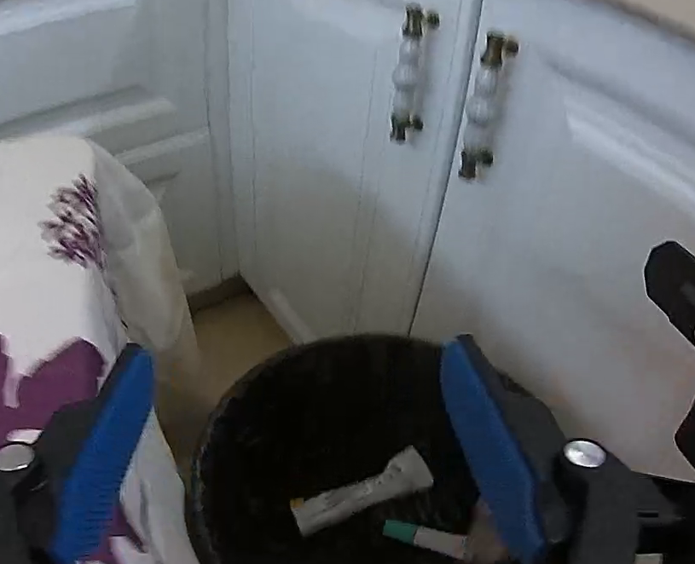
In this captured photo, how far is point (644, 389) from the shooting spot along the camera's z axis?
350 millimetres

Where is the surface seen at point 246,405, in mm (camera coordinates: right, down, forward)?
(-76, 97, 391)

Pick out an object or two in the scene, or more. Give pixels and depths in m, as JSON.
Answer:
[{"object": "grey tube", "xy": [359, 499], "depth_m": 0.453}]

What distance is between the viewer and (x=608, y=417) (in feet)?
1.273

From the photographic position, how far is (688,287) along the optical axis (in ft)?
0.409

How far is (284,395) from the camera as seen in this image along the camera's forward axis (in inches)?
16.68

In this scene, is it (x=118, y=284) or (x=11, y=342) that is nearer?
(x=11, y=342)

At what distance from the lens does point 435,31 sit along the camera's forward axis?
37.4 cm

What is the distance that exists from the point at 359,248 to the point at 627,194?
1.092ft

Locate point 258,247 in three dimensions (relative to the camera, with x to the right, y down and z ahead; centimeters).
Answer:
(-14.3, -5.5, 83.8)

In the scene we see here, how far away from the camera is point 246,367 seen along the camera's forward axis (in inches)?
35.02

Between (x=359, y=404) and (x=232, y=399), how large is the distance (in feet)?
0.419

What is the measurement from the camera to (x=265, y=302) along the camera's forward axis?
0.910 meters

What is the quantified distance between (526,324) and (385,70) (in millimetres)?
255

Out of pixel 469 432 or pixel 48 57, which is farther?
pixel 48 57

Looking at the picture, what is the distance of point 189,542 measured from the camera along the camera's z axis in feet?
0.949

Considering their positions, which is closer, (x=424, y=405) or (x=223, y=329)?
(x=424, y=405)

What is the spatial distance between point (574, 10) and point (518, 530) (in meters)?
0.318
